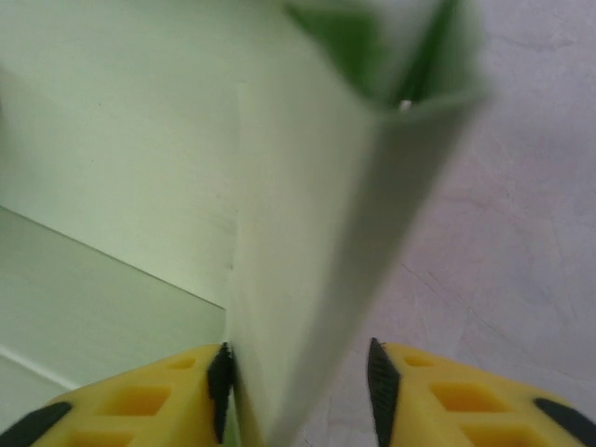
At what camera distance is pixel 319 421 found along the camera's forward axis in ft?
0.661

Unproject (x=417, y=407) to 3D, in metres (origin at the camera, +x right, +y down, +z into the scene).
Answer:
(0.021, 0.030, 0.060)

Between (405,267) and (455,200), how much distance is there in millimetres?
55

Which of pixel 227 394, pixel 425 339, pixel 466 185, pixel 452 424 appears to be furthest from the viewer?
pixel 466 185

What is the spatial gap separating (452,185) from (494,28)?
133 millimetres

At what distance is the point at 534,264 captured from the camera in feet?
0.703

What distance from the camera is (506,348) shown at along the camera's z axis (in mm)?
202

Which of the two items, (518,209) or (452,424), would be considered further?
(518,209)

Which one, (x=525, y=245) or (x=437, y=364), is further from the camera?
(x=525, y=245)

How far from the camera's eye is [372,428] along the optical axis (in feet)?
0.648

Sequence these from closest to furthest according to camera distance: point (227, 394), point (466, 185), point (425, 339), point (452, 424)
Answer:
1. point (452, 424)
2. point (227, 394)
3. point (425, 339)
4. point (466, 185)

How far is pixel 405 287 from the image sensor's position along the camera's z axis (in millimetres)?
218

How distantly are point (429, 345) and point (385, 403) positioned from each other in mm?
145

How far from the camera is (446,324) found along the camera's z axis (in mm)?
209

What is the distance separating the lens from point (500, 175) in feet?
0.764

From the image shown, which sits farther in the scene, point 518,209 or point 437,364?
point 518,209

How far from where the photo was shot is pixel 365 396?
203 mm

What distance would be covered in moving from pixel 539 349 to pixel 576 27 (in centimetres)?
22.8

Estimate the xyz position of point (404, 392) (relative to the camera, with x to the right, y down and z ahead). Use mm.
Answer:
(20, 30, 66)

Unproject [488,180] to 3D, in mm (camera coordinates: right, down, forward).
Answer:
(125, -29, 233)

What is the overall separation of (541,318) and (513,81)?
0.527ft

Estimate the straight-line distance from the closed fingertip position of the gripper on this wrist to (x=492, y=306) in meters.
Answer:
0.163

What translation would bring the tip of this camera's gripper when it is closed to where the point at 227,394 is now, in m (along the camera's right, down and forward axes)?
(-0.018, 0.007, -0.001)

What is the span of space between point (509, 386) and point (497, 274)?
0.169 meters

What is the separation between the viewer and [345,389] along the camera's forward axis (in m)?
0.205

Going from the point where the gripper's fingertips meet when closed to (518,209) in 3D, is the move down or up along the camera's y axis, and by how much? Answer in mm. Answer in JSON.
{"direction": "up", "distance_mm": 45}

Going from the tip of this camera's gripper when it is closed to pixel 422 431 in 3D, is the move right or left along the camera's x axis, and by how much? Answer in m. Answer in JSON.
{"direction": "right", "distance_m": 0.019}
